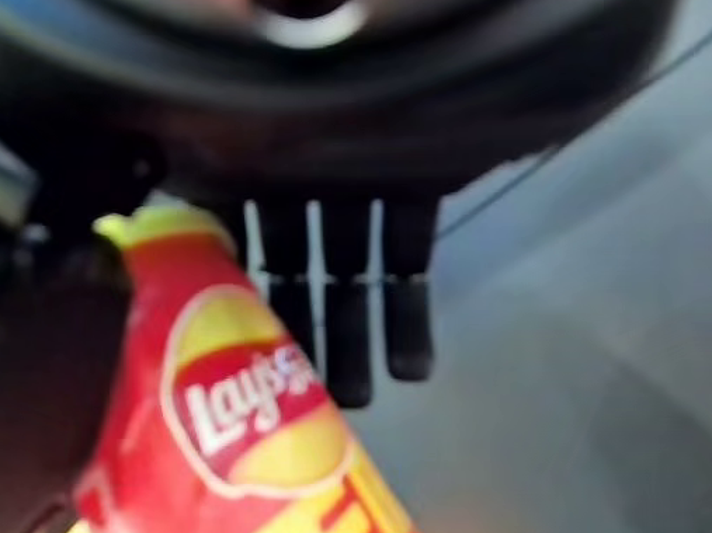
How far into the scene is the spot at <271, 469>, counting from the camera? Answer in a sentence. From the viewpoint of this photo, the spot at <271, 469> is 0.071 m away.
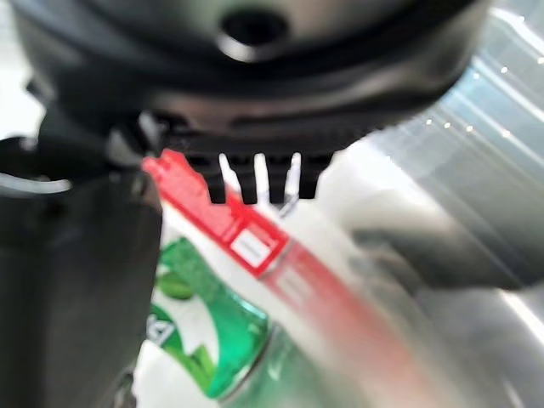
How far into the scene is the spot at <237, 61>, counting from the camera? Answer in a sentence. From the viewpoint of this photo, the spot at <237, 61> is 0.049 m away.
